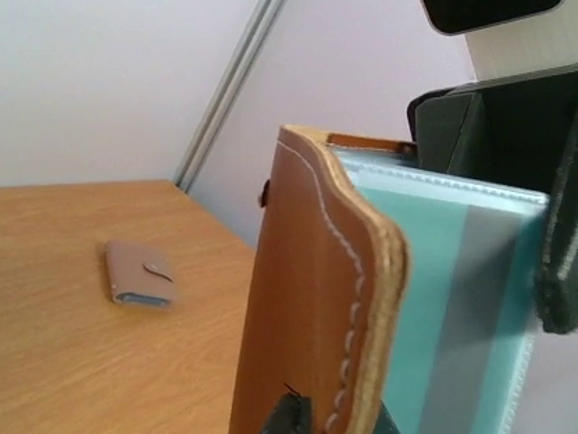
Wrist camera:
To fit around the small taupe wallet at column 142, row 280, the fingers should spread 8 cm.
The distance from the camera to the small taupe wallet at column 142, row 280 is 65 cm.
